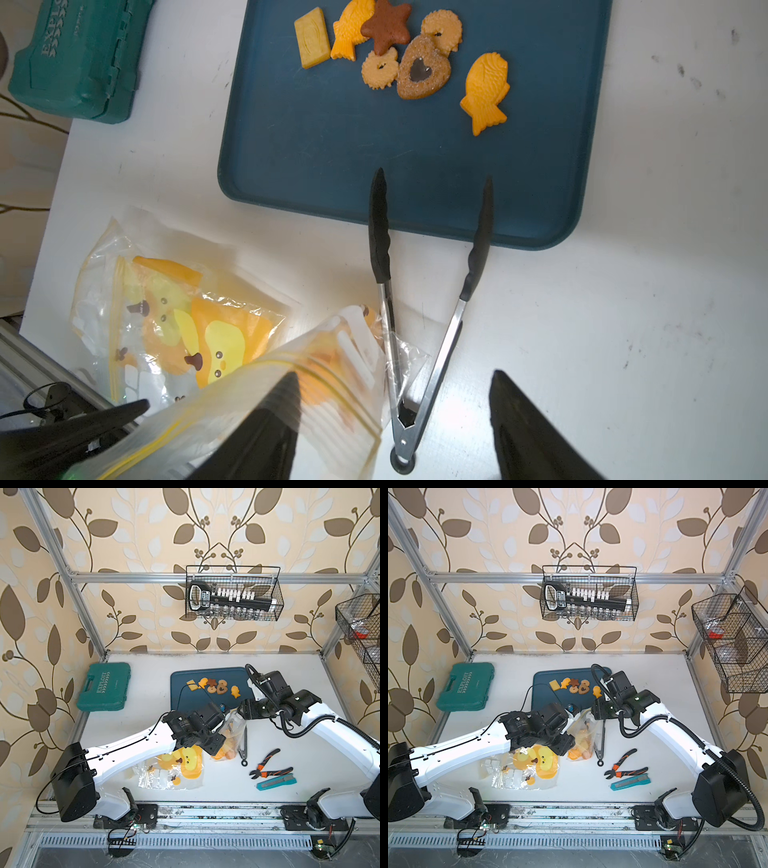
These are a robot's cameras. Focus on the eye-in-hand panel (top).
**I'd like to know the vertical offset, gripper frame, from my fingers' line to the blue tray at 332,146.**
4cm up

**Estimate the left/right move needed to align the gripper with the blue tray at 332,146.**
6cm to the left

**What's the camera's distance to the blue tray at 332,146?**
29cm

